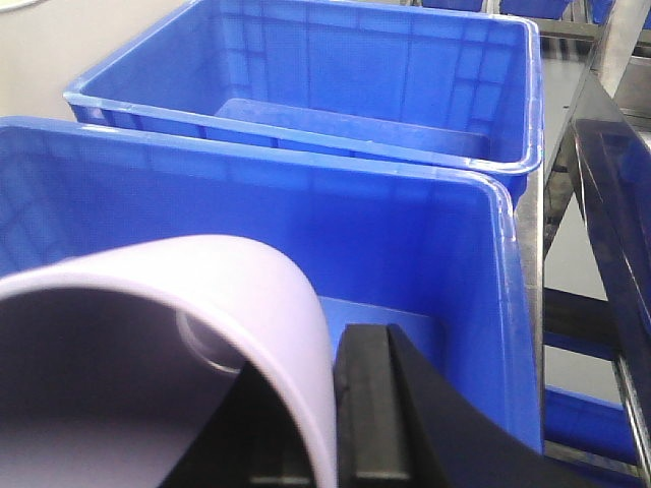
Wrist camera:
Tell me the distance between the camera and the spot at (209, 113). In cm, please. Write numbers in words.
seventy-two centimetres
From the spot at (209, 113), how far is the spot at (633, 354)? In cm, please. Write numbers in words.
fifty-eight centimetres
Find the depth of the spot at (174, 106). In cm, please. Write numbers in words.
sixty-three centimetres
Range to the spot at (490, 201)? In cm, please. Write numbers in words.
thirty-six centimetres
